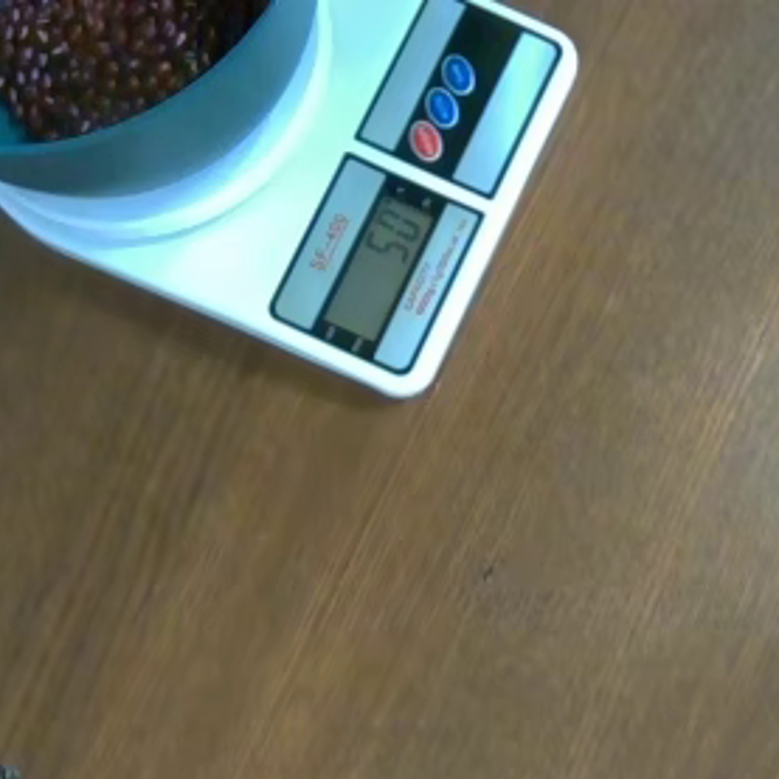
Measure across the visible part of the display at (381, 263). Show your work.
Real size ≈ 5.1 cm
Opposite edges: (350, 330), (409, 205)
Apparent size = √((409 - 350)² + (330 - 205)²) = 138 px
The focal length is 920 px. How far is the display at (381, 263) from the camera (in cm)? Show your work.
Depth = focal length × real size / apparent size = 920 × 5.1 / 138 = 34.0 cm
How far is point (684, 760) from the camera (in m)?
0.313
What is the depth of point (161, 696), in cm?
32.9
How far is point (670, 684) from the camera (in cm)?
31.7
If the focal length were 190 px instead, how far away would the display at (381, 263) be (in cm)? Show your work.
Depth = focal length × real size / apparent size = 190 × 5.1 / 138 = 7.0 cm
